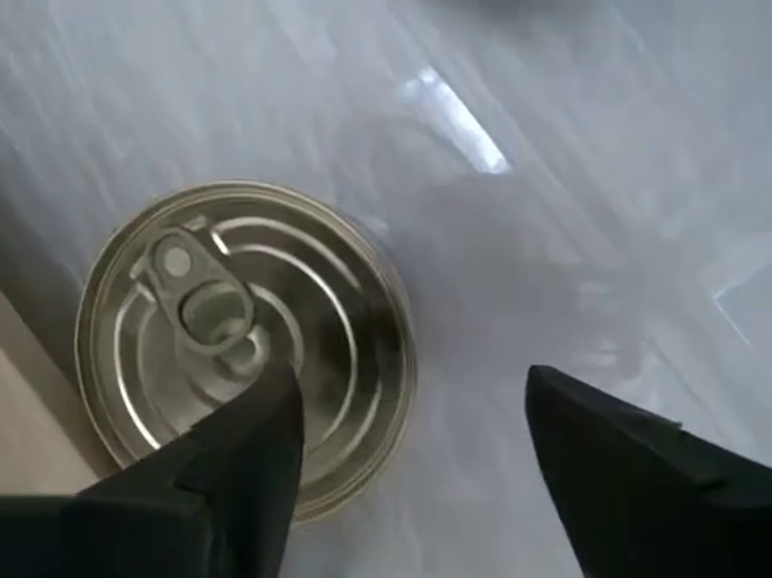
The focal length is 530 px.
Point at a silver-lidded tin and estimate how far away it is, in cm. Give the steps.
Location: (240, 282)
Opposite edges: (87, 289), (412, 394)
Apparent span = √((412 - 87)² + (394 - 289)²) = 342 px
Real span ≈ 7.9 cm
Depth = focal length × real span / apparent span = 530 × 7.9 / 342 = 12.2 cm
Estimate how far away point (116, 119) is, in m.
0.170
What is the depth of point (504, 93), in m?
0.150
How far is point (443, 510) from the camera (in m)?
0.167
